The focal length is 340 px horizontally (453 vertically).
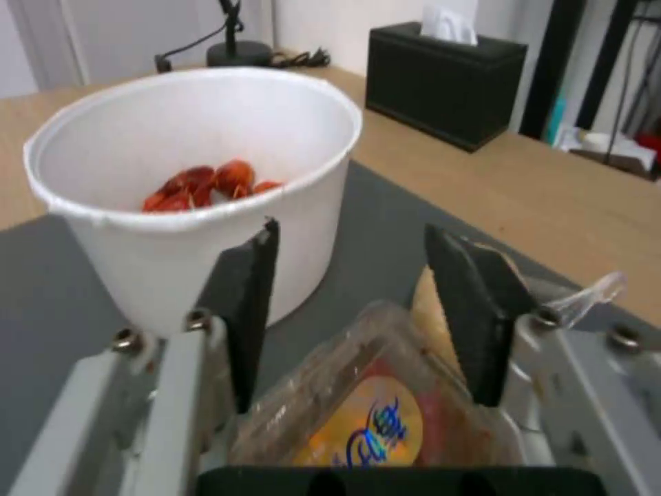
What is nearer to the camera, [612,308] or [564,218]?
[612,308]

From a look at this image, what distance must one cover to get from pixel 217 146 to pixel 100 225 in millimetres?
211

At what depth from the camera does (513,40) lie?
2.228 feet

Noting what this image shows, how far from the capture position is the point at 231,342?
8.4cm

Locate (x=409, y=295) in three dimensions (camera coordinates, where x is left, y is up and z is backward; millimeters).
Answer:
(-64, -29, -273)

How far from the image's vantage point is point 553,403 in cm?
7.1

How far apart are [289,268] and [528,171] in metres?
0.375

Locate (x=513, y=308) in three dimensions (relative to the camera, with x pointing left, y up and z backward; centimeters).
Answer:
(-4.6, -1.2, -8.4)

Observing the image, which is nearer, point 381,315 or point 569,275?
point 381,315

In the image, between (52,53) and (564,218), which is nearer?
(564,218)

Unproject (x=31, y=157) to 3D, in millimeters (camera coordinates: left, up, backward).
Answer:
(183, 41, -203)

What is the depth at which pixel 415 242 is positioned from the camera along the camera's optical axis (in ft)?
1.054

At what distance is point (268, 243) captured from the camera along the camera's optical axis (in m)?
0.113

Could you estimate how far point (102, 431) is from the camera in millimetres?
63

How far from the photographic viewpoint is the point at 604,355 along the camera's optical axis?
6.7 cm

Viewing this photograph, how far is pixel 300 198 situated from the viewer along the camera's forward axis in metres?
0.202

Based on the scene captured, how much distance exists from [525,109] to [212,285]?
0.761 m

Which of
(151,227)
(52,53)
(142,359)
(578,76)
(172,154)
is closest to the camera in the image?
(142,359)

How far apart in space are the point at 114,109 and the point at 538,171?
0.494 meters

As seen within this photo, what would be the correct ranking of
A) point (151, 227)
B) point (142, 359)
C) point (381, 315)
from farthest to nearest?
point (381, 315)
point (151, 227)
point (142, 359)

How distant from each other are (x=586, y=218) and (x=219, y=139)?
40.8cm

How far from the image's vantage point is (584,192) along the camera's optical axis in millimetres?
405

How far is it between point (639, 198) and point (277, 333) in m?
0.448
